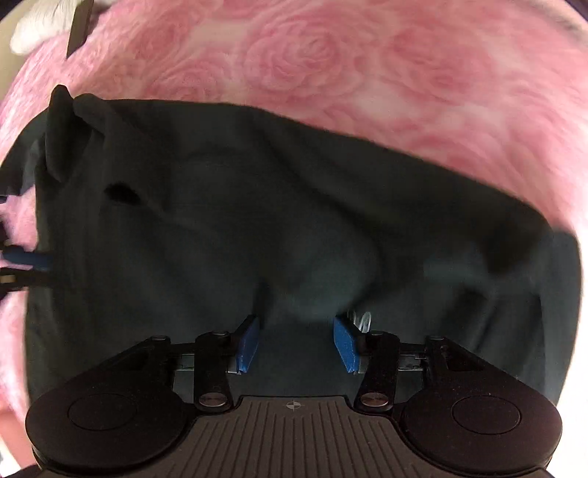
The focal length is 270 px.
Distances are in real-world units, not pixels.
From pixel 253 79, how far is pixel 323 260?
0.526 ft

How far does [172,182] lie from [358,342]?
0.150m

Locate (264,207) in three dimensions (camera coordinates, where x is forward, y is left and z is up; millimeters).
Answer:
(159, 13, 30)

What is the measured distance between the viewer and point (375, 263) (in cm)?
14.8

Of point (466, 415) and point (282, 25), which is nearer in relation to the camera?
point (466, 415)

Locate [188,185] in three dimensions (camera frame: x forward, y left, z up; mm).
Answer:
(168, 64, 48)

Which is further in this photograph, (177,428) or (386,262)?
(386,262)

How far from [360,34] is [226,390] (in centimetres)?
25.5

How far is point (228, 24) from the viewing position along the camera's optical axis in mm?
205

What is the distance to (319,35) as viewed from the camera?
0.178 m

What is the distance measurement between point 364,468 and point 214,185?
0.163 m

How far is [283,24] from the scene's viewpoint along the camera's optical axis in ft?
0.615

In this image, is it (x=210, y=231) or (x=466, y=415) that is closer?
(x=466, y=415)

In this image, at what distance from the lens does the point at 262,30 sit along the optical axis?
0.634 ft

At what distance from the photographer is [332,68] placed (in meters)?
0.174

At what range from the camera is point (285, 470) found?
3.8 centimetres

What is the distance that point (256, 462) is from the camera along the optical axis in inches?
1.60

